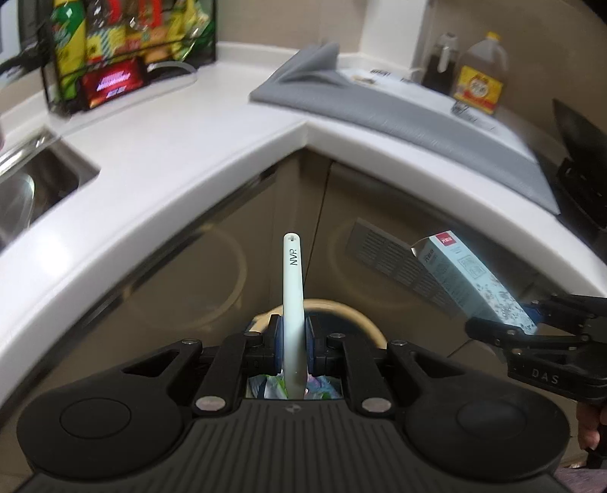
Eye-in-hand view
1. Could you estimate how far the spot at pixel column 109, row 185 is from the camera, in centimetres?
24.2
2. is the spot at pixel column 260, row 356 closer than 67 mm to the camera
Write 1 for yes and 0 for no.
0
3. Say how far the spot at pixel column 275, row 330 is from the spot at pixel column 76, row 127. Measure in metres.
0.496
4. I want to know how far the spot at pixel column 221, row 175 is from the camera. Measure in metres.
0.274
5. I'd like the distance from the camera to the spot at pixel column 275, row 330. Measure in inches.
4.7
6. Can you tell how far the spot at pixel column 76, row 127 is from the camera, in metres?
0.345
